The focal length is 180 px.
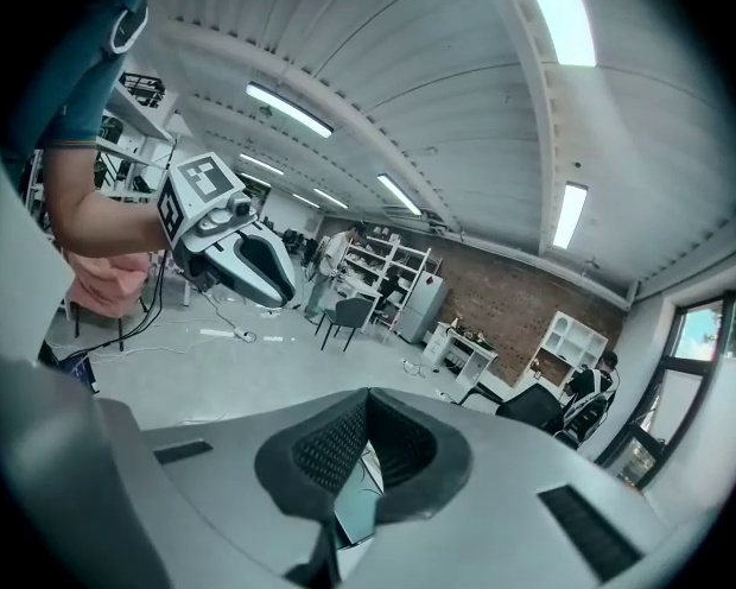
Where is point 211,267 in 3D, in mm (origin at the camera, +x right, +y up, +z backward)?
(-178, 31, -166)

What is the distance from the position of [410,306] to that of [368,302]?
2.323 meters

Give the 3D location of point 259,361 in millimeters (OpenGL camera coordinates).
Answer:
(-1179, -726, -1710)

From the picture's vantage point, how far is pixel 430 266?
4844 mm

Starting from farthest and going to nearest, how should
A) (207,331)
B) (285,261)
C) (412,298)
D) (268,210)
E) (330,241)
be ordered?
(268,210) > (412,298) > (330,241) > (207,331) > (285,261)

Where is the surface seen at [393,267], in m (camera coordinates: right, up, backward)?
(0.756, 0.792, -5.274)

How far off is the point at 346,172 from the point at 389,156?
2.026 m

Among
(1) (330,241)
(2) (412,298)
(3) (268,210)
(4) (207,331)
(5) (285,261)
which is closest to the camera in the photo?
(5) (285,261)

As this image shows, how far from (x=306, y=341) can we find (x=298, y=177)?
559.4 centimetres

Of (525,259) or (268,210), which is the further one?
(268,210)

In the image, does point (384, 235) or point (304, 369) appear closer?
point (304, 369)

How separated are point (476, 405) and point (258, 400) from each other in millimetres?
3339

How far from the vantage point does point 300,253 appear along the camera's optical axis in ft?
19.064

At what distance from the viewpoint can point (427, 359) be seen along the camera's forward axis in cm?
373.9

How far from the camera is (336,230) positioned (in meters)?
5.781

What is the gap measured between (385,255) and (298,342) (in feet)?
12.807

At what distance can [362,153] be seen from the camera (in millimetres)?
3094

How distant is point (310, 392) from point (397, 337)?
2866 millimetres

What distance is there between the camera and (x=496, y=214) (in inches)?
115.52

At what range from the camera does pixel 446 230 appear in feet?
14.547

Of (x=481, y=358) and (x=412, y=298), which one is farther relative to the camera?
(x=412, y=298)

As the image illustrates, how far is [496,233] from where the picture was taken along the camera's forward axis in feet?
11.866

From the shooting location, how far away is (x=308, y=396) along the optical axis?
5.276 ft
